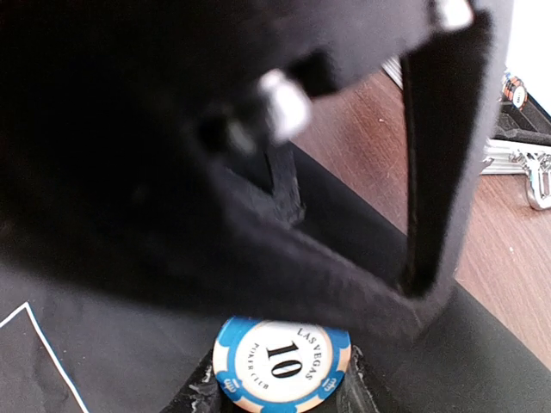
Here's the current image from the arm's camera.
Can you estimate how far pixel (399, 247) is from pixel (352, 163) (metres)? 0.06 metres
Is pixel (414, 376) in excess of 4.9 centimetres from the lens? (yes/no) Yes
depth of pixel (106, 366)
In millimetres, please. 84 millimetres
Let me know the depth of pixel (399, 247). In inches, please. 5 inches
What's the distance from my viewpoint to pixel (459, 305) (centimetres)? 11 centimetres
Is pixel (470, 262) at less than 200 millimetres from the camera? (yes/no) Yes
